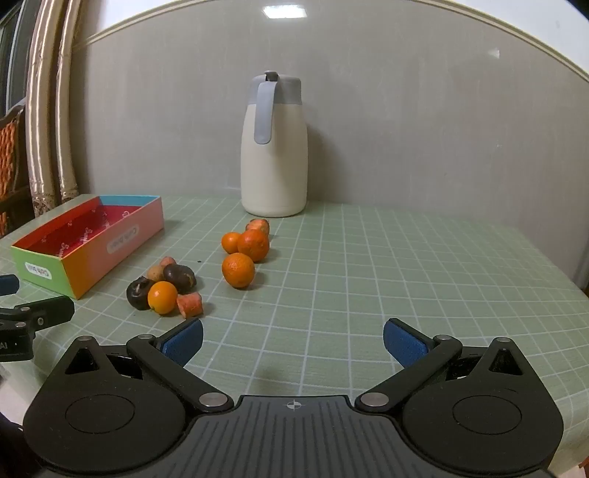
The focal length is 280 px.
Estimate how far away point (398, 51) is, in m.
0.45
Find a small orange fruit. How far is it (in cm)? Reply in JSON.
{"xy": [238, 267], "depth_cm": 28.9}
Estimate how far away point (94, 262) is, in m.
0.29
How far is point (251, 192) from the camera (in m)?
0.49
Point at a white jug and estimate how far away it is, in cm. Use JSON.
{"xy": [275, 148], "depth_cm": 44.2}
